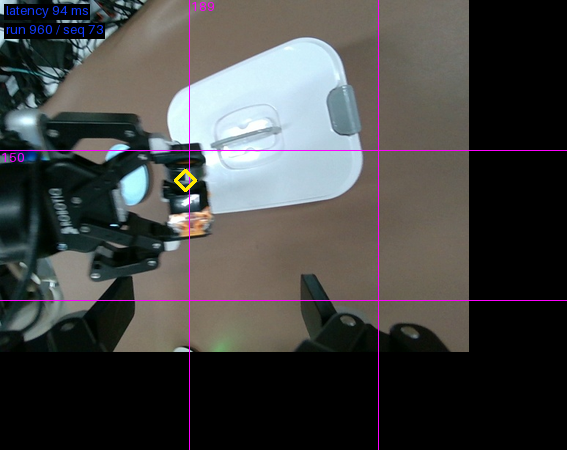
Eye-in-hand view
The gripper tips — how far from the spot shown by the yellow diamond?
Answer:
11.5 cm
